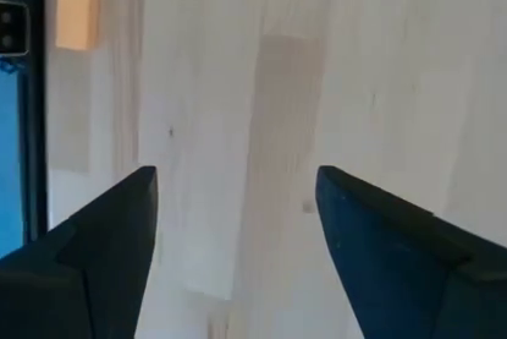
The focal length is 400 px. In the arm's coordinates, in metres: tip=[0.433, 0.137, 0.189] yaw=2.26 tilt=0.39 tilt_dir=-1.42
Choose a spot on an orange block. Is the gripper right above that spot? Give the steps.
Orange block: pixel (78, 9)
Spot straight below the gripper: (307, 105)
Offset right in the picture ≈ -0.185 m
Offset up in the picture ≈ 0.075 m
Picture right, in the arm's axes = (cos(yaw), sin(yaw)) = (cos(2.26), sin(2.26)) = (-0.636, 0.772)
Picture up, in the arm's axes = (-sin(yaw), cos(yaw)) = (-0.772, -0.636)
Move = offset right × picture right + offset up × picture up = -0.185 × (-0.636, 0.772) + 0.075 × (-0.772, -0.636) = (0.060, -0.191) m
Goal = tip + move = (0.433, 0.137) + (0.060, -0.191) = (0.493, -0.054) m
Length of the move = √(0.060² + (-0.191)²) = 0.200 m
Lined up (within 0.02 m)? 0.200 ≥ 0.02, so no
